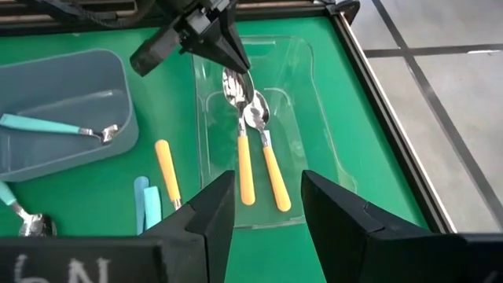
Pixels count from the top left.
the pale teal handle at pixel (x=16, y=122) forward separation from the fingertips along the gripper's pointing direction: 10.0 inches
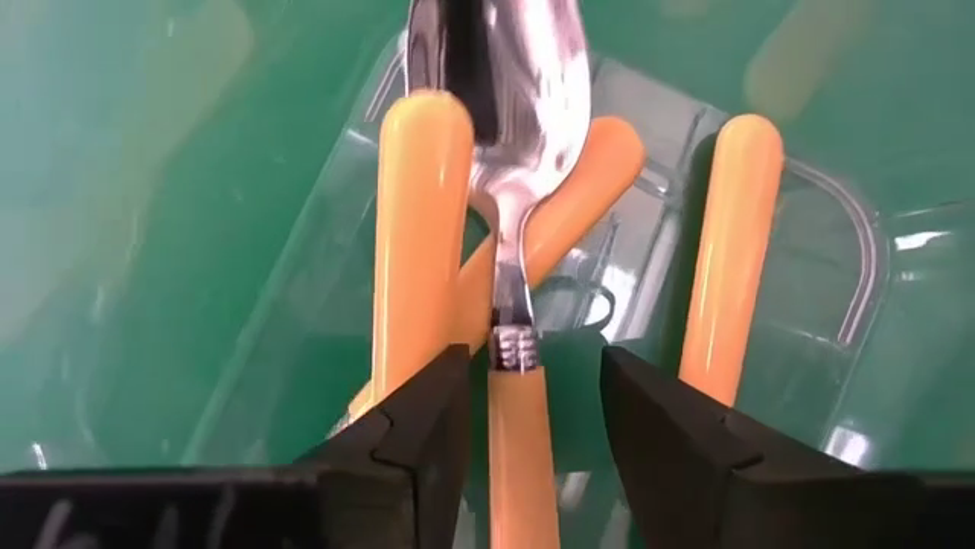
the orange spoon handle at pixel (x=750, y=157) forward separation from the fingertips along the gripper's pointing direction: 0.5 inches
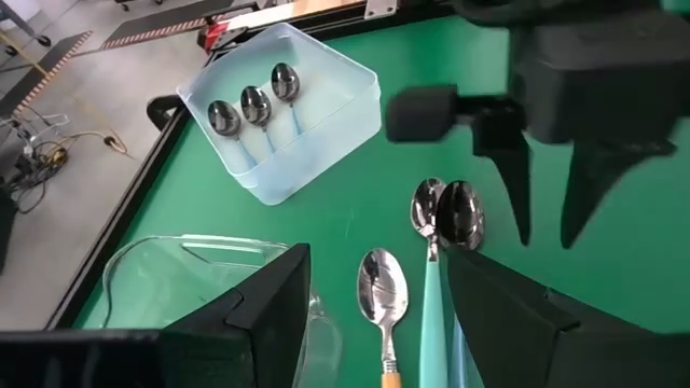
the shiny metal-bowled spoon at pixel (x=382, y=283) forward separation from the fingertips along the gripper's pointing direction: 5.8 inches
